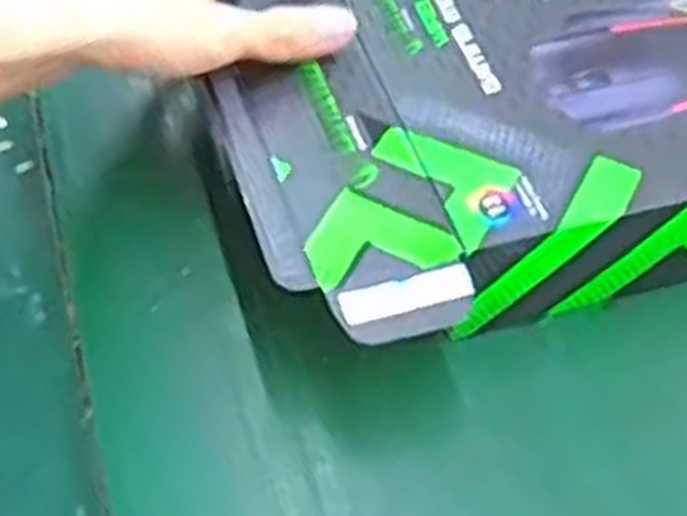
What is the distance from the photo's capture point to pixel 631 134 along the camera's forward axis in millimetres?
418

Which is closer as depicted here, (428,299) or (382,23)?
(428,299)

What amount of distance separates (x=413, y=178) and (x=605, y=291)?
0.289 ft

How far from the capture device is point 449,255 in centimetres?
38.6

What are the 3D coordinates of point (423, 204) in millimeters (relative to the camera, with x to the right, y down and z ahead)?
(29, -19, 400)

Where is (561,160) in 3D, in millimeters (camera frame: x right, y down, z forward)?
(80, -36, 411)

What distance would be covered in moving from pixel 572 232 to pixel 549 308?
0.04m

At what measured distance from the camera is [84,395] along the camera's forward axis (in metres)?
0.41

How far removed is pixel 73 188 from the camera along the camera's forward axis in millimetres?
469

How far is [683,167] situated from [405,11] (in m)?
0.13

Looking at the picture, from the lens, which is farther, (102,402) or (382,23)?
(382,23)

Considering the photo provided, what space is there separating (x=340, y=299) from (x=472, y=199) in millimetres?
65

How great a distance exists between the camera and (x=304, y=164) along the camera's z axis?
0.41 metres

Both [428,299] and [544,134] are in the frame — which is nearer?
[428,299]

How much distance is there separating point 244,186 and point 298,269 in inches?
1.63

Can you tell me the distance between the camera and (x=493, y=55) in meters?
0.45

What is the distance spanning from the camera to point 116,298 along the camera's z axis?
0.44 m

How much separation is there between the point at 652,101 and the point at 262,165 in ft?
0.50

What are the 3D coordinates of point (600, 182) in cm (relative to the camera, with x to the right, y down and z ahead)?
(9.3, -2.7, 40.3)

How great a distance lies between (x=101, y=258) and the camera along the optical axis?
447mm

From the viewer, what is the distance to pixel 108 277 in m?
0.44
